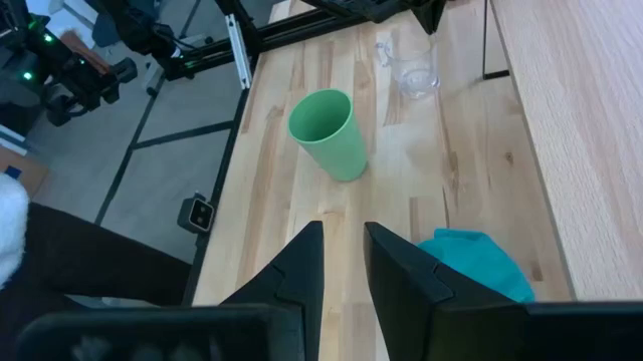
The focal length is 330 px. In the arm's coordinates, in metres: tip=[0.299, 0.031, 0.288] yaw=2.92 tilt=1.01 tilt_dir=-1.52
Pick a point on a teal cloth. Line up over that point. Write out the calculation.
Teal cloth: at (465, 250)
Spot straight below the gripper: (439, 346)
Error right in the picture: about 0.045 m
Error up in the picture: about 0.079 m
Picture right, in the arm's axes = (cos(yaw), sin(yaw)) = (cos(2.92), sin(2.92)) = (-0.976, 0.220)
Picture up, in the arm's axes = (-sin(yaw), cos(yaw)) = (-0.220, -0.976)
Move = error right * picture right + error up * picture up = 0.045 * (-0.976, 0.220) + 0.079 * (-0.220, -0.976) = (-0.061, -0.067) m
Goal = tip + move = (0.299, 0.031) + (-0.061, -0.067) = (0.238, -0.036) m
Distance to move = sqrt((-0.061)^2 + (-0.067)^2) = 0.091 m
Lined up before moving (within 0.02 m)? 0.091 >= 0.02, so no
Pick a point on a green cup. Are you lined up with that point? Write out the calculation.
Green cup: at (323, 123)
Spot straight below the gripper: (439, 346)
Error right in the picture: about -0.098 m
Error up in the picture: about 0.275 m
Picture right, in the arm's axes = (cos(yaw), sin(yaw)) = (cos(2.92), sin(2.92)) = (-0.976, 0.220)
Picture up, in the arm's axes = (-sin(yaw), cos(yaw)) = (-0.220, -0.976)
Move = error right * picture right + error up * picture up = -0.098 * (-0.976, 0.220) + 0.275 * (-0.220, -0.976) = (0.035, -0.290) m
Goal = tip + move = (0.299, 0.031) + (0.035, -0.290) = (0.334, -0.259) m
Distance to move = sqrt(0.035^2 + (-0.290)^2) = 0.292 m
Lined up (within 0.02 m)? 0.292 >= 0.02, so no
